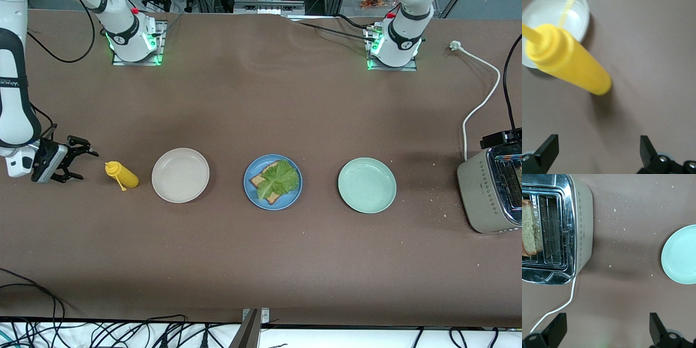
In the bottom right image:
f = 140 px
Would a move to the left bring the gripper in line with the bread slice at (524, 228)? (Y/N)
Y.
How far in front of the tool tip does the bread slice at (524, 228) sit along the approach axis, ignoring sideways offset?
96 millimeters.
